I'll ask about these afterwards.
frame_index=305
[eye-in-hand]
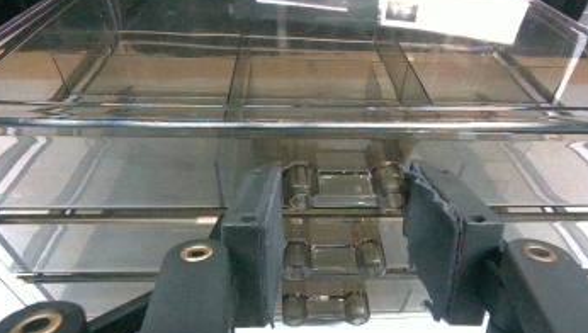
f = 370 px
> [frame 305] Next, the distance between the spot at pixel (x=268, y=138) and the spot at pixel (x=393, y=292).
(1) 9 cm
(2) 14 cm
1
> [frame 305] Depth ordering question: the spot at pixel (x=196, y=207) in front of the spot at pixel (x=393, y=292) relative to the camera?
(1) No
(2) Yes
2
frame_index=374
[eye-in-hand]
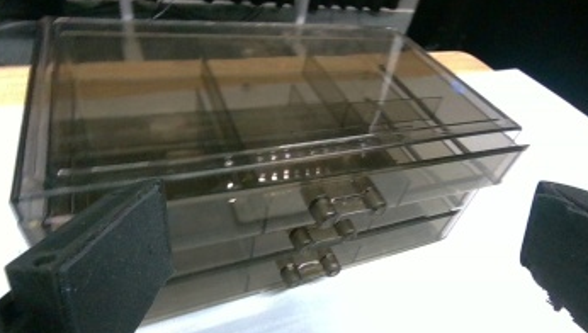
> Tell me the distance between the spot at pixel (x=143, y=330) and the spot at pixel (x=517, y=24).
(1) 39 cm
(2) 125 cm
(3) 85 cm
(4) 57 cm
2
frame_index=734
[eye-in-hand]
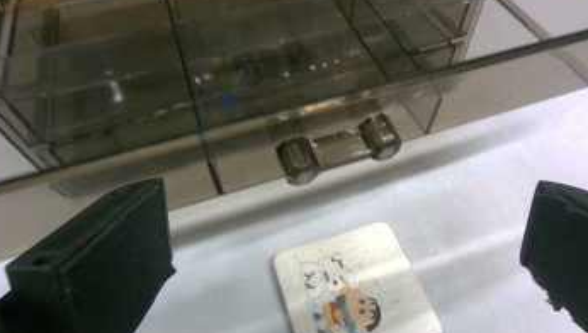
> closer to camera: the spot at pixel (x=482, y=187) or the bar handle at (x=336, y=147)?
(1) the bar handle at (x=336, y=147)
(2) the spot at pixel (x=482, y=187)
1
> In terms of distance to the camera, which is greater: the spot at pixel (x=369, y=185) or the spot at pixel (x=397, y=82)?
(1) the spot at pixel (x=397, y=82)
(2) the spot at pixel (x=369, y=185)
2
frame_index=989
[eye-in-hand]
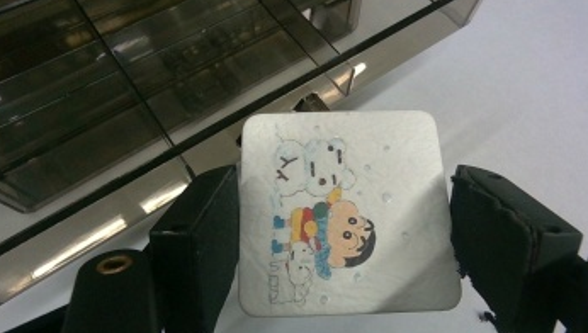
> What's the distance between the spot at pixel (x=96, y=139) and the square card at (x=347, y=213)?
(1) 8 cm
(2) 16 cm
2
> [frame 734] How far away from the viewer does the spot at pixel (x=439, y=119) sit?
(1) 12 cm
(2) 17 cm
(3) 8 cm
1
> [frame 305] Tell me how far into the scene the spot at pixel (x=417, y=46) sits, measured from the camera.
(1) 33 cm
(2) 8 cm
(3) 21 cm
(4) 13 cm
3
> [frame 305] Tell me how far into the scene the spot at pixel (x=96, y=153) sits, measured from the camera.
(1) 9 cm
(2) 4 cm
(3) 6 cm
1
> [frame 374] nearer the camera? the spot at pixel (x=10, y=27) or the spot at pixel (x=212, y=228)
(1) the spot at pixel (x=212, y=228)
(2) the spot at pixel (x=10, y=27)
1
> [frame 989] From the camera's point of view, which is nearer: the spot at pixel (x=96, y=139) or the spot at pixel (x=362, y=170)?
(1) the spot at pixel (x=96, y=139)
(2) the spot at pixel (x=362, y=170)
2
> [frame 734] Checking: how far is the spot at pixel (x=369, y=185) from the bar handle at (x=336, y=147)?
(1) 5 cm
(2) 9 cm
2
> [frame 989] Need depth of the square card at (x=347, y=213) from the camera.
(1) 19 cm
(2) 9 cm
2
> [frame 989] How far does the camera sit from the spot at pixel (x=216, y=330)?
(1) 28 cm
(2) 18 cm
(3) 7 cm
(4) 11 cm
2
